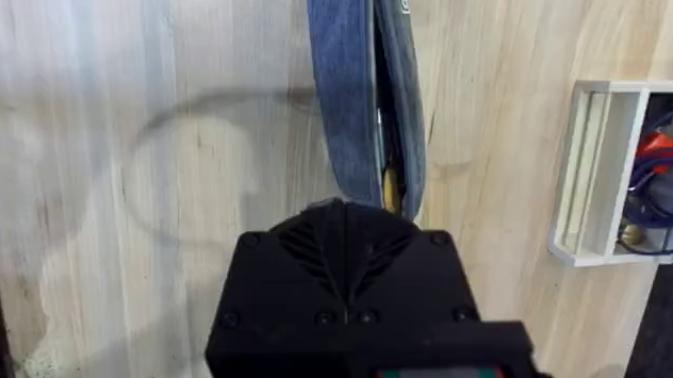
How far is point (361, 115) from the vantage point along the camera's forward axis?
26.2cm

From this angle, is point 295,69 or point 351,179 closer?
point 351,179

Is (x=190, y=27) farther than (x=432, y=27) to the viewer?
No

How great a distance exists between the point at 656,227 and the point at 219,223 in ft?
1.39

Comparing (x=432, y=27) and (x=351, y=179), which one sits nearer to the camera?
(x=351, y=179)

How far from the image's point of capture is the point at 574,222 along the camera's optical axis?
40.8 cm

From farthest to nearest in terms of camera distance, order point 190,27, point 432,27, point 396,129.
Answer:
point 432,27 → point 190,27 → point 396,129

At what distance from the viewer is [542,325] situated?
460 mm

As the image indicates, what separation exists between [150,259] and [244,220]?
9.0 cm

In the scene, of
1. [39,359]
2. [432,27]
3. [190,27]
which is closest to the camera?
[190,27]

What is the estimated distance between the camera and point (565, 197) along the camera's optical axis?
40.4cm

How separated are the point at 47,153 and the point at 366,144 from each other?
0.849ft

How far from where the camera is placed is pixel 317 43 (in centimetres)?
29.4

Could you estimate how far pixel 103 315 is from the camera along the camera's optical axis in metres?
0.36

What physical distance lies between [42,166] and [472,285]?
16.56 inches

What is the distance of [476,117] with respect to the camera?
0.37 m

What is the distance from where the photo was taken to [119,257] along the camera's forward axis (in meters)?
0.35

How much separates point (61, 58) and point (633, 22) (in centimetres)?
50.6

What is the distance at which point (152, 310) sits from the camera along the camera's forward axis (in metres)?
0.37

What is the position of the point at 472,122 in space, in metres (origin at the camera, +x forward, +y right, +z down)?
(0.372, 0.130, -0.064)

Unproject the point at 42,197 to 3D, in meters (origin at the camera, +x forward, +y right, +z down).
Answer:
(0.326, -0.244, 0.007)

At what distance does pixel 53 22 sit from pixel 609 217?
51.4 centimetres

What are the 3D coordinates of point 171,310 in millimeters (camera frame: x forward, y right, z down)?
(374, -156, 115)
